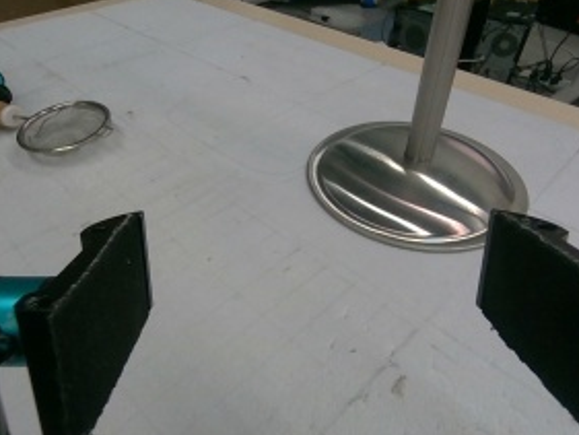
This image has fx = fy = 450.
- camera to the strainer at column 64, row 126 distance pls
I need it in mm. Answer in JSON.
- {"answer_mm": 362}
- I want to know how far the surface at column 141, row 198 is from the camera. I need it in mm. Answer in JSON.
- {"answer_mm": 295}
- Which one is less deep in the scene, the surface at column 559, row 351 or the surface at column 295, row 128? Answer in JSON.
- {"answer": "surface at column 559, row 351"}
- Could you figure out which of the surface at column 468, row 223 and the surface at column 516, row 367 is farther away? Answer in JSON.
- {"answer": "surface at column 468, row 223"}
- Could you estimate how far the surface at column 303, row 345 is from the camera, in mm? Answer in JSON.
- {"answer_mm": 215}
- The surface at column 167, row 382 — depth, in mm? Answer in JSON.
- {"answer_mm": 198}
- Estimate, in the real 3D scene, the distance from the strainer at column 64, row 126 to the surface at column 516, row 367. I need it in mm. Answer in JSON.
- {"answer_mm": 358}
